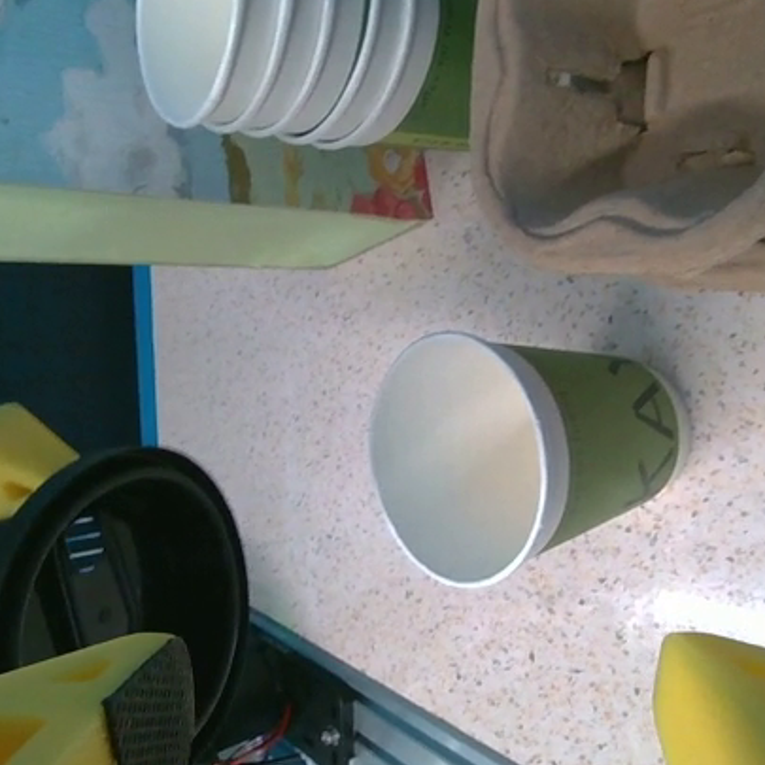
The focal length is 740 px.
Which vertical way does the arm shift, in its camera's picture, to aim straight at the brown pulp carrier @ x=707, y=104?
a. up
b. down
Answer: a. up
What's the straight-line gap from fingertip to the dark green paper cup @ x=520, y=456?
a. 22 cm
b. 46 cm
Answer: a. 22 cm
Looking down the gripper's axis, how far ahead of the tips is the brown pulp carrier @ x=707, y=104?
a. 6 cm
b. 14 cm
c. 62 cm
d. 29 cm
Answer: b. 14 cm
How far should the hand move laterally to line up with the brown pulp carrier @ x=707, y=104?
a. left: 8 cm
b. right: 8 cm
Answer: b. right: 8 cm
